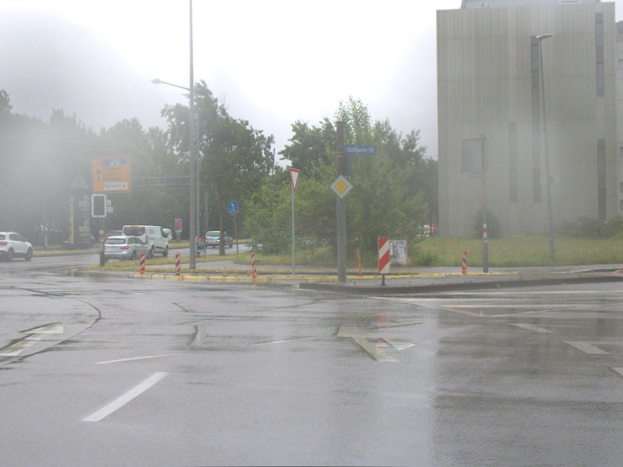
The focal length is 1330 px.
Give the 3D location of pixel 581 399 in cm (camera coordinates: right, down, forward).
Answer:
(224, 137, 1111)

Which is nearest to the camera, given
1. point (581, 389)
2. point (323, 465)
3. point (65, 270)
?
point (323, 465)

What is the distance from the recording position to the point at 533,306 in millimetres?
23659

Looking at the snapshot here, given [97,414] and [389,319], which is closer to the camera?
[97,414]

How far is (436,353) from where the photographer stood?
2806 centimetres

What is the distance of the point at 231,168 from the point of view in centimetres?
7785

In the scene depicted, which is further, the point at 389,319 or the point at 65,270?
the point at 65,270

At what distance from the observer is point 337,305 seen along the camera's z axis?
28378 mm

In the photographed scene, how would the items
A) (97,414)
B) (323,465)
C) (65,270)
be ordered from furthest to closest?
(65,270), (97,414), (323,465)

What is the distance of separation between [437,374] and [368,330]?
5.57 ft

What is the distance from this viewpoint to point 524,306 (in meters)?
23.6

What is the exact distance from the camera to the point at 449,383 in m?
28.0

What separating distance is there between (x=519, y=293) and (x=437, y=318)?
180 cm

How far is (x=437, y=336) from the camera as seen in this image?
2821cm

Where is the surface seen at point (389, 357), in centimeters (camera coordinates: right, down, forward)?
(164, 260, 2818)

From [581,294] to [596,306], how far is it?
14.2ft

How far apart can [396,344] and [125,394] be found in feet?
59.2

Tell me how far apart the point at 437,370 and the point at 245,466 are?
2050 cm

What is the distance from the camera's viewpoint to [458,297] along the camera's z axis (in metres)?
28.2

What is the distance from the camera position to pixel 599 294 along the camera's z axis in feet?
90.7

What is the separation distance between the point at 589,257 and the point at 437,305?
821 inches

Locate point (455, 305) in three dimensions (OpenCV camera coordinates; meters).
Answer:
(3.01, 1.50, 27.99)

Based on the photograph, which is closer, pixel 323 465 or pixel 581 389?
pixel 323 465
